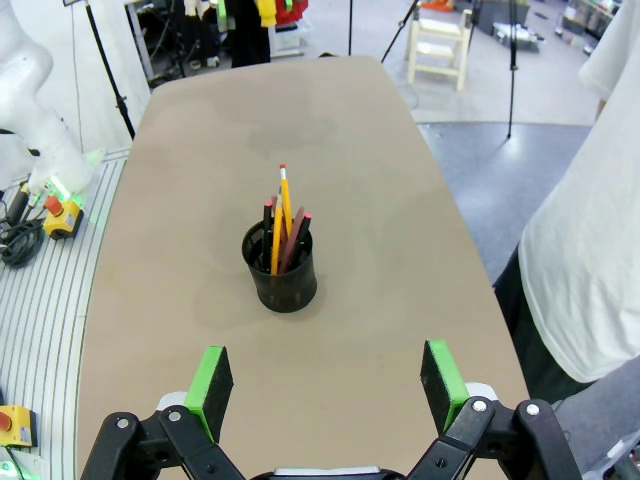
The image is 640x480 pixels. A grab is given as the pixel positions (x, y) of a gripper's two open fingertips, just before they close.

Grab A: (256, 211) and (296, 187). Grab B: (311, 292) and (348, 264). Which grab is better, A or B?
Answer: A

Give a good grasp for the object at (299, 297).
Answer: [[249, 209], [305, 197]]

